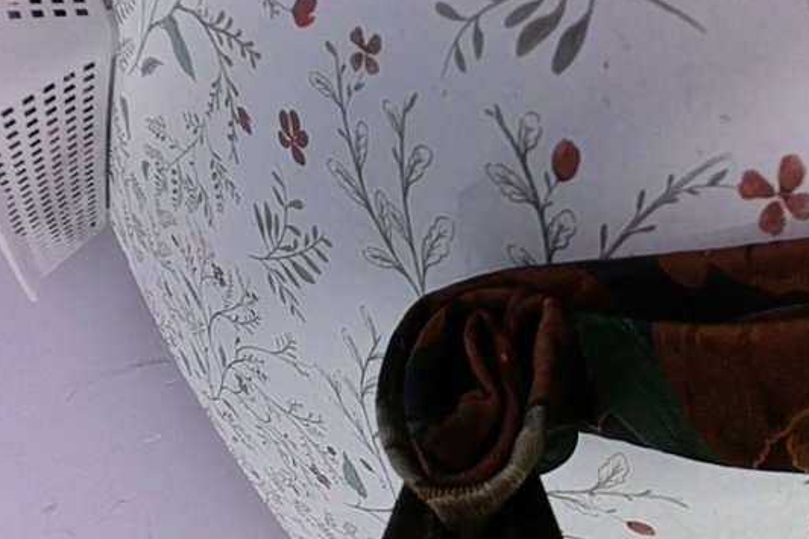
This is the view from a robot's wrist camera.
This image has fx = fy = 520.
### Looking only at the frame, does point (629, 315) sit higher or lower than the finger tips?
higher

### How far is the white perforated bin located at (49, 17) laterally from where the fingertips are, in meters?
left by 0.225 m

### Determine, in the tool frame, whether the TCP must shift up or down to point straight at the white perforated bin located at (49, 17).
up

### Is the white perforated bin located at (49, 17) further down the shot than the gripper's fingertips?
no

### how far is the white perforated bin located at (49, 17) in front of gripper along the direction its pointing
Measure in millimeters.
roughly 159 mm

